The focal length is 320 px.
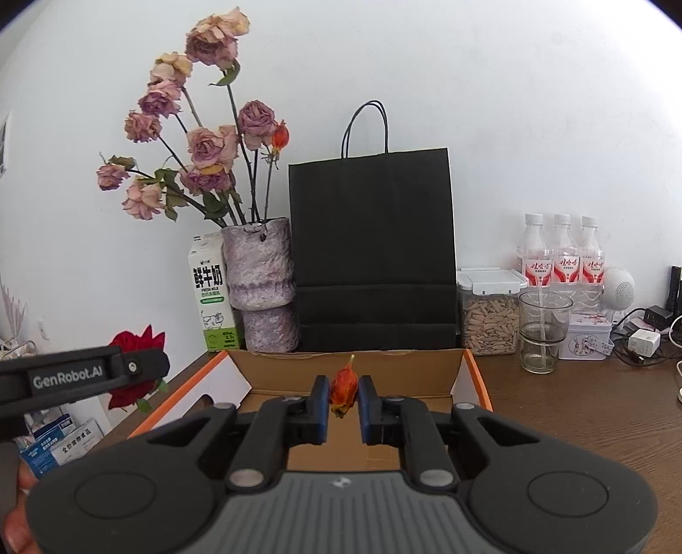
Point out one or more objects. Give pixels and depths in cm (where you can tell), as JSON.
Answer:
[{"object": "milk carton", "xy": [211, 292], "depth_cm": 56.6}, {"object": "small dried orange-red rosebud", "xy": [344, 388], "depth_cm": 12.6}, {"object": "glass", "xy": [542, 332]}, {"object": "black paper bag", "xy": [372, 253], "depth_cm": 47.4}, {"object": "seed jar", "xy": [490, 314], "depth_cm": 44.8}, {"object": "red rose", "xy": [134, 340]}]

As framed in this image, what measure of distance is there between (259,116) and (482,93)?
1.254ft

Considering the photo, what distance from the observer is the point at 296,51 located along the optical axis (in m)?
0.521

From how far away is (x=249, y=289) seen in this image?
1.687ft

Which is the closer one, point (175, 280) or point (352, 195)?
point (352, 195)

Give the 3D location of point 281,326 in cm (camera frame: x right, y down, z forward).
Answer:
(-10.4, 8.6, 55.1)

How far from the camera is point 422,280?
45.8 cm

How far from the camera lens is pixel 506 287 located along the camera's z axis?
428 millimetres

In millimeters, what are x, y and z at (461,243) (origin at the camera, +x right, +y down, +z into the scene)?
(212, -62, 540)

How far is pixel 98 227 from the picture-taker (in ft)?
2.411

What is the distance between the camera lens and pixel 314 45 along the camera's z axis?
51.1 cm

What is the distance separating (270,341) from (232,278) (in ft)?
0.419

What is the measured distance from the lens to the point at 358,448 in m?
0.303

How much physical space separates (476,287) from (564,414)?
8.58 inches

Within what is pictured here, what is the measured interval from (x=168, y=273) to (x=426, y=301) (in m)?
0.593

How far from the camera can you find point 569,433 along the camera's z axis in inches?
10.16

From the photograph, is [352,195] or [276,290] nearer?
[352,195]
